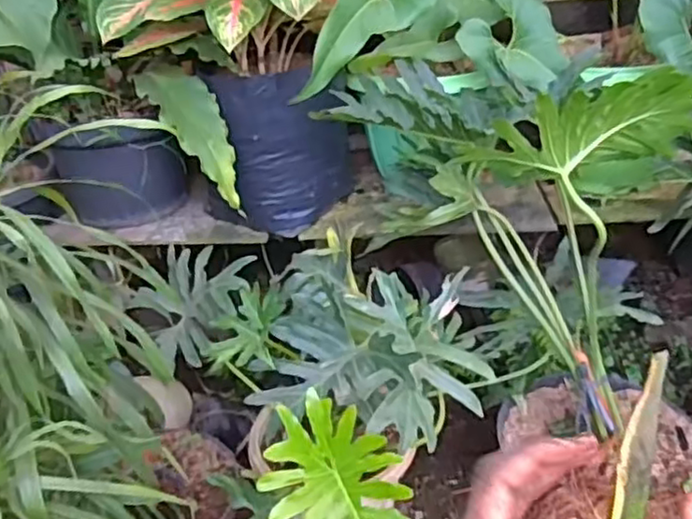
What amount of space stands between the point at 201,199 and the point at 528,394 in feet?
2.075

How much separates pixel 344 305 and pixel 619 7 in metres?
0.680

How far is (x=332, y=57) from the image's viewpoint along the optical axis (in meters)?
0.856

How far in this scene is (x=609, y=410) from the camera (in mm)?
937

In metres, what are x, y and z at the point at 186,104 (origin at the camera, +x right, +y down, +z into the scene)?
(-0.230, -0.225, 0.970)

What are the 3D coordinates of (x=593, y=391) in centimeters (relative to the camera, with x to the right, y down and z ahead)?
(32.4, 16.9, 93.4)

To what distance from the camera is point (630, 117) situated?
2.407 feet

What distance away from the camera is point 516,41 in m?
0.934

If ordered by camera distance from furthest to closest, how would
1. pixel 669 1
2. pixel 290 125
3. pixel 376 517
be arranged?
1. pixel 290 125
2. pixel 669 1
3. pixel 376 517

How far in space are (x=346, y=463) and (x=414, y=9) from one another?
1.849 feet

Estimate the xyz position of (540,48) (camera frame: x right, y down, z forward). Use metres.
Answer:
(0.267, -0.291, 0.920)

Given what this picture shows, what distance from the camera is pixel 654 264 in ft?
5.715

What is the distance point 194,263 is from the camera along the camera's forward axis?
40.41 inches

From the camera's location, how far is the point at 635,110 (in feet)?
2.373

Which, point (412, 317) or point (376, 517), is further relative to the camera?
point (412, 317)

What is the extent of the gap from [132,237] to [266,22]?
417 mm

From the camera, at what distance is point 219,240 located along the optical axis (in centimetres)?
106.9

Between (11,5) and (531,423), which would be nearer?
(11,5)

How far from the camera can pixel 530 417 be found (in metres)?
1.039

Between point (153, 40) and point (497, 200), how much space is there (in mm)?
604

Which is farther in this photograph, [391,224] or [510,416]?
[510,416]

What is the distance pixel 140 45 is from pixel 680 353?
1.121 meters

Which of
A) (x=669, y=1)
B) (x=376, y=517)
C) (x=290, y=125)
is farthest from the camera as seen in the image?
(x=290, y=125)
